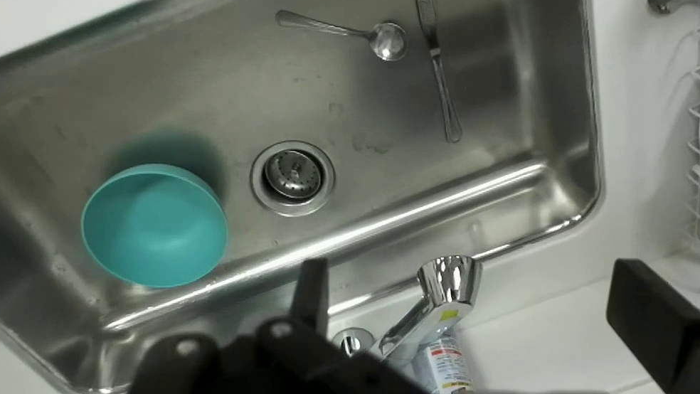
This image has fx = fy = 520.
Prompt: Is the teal bowl seen at column 154, row 224 at a shallower depth than the spot at pixel column 257, row 3? Return JSON.
Response: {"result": false}

Prompt: Is the spot at pixel column 472, row 343 at a shallower depth than the spot at pixel column 425, row 288? Return JSON.
Response: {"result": false}

Prompt: What's the distance to the spot at pixel column 319, row 44 from the camera position? Use millimeters. Return JSON.
Response: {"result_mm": 631}

